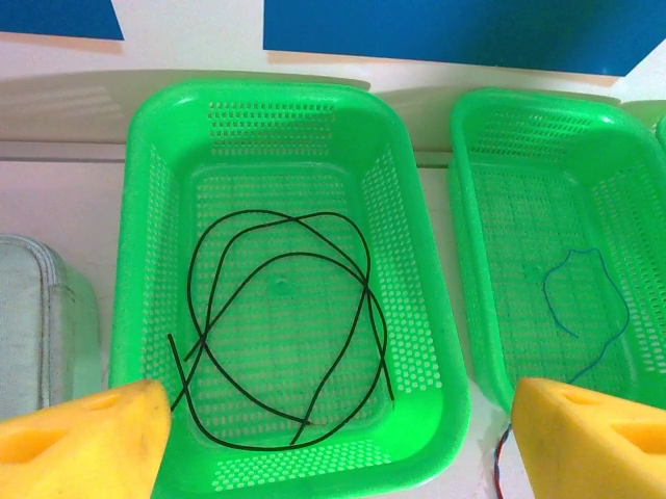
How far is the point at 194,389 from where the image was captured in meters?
0.373

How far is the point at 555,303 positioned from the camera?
1.564ft

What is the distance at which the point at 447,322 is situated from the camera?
13.49 inches

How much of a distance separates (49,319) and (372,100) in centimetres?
35.1

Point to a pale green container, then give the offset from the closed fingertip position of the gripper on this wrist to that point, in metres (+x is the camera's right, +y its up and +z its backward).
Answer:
[31,322], offset (-0.223, -0.020, -0.204)

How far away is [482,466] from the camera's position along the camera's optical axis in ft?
1.294

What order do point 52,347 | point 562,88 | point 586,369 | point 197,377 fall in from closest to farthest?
point 52,347
point 197,377
point 586,369
point 562,88

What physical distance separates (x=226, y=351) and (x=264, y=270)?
9.0cm

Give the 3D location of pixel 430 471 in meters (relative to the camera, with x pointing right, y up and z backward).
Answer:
(0.070, -0.162, -0.295)

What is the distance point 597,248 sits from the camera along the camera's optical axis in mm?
511

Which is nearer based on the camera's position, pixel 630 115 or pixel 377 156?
pixel 377 156

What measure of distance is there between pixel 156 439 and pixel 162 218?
324 millimetres

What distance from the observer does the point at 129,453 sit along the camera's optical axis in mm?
79

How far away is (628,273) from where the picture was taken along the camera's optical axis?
483 millimetres

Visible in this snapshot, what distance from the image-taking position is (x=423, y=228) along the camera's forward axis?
0.378 m

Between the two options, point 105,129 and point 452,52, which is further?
point 105,129

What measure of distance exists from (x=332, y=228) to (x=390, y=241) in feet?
0.250

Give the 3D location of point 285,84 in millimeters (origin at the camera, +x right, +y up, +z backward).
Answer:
(-49, 167, -415)

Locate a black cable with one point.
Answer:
(341, 355)
